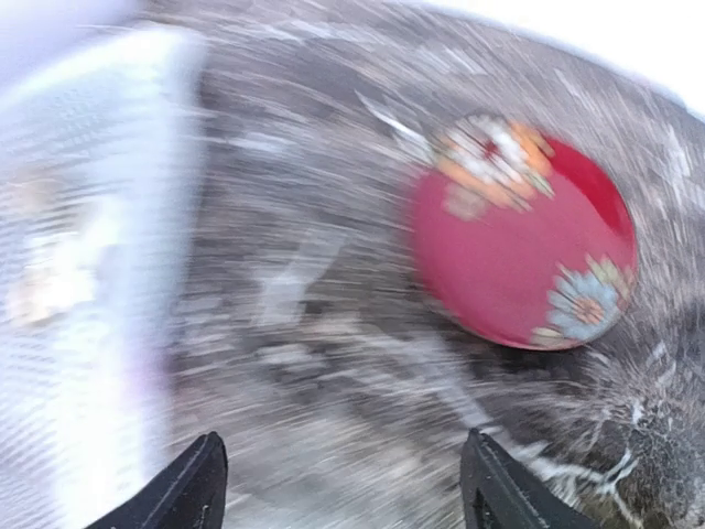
What distance is pixel 512,375 from the camera at?
A. 350 mm B. 197 mm C. 111 mm
Answer: B
I'm trying to tell which is farther from the camera, pixel 257,193 or pixel 127,471.
A. pixel 257,193 B. pixel 127,471
Answer: A
Depth estimate for pixel 351,282, please.
A. 231 mm B. 374 mm C. 606 mm
Answer: A
What's the straight distance from pixel 512,375 over to pixel 127,471?
A. 423 mm B. 722 mm C. 145 mm D. 248 mm
Answer: D
Work out how much farther pixel 52,216 lies from the camera than pixel 208,327 does.
A. 18 mm B. 31 mm C. 52 mm D. 11 mm
Answer: C
Estimate depth: pixel 369,317.
A. 221 mm B. 949 mm C. 458 mm
Answer: A
Calculate the distance from pixel 369,317 to pixel 208,327.
A. 164 mm B. 64 mm C. 103 mm D. 40 mm
Answer: C
